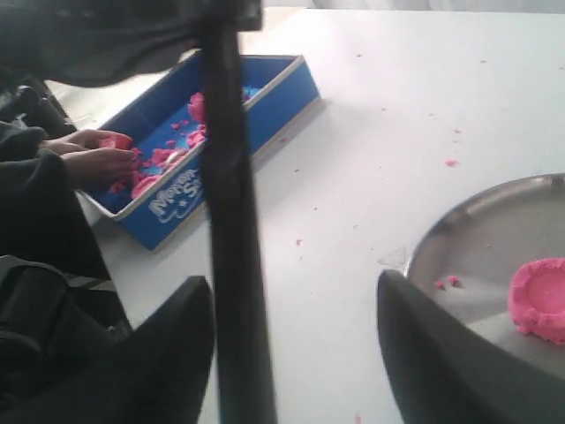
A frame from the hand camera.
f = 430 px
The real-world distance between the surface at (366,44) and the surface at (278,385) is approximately 74.4 cm.
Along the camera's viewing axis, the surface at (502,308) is 39.7 cm out.
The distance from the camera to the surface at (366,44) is 94.3 cm.
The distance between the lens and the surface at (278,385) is 43.5 cm.
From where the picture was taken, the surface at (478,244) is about 45.7 cm away.
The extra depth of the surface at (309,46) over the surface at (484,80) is 39.4 cm.
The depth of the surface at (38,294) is 45.9 cm.
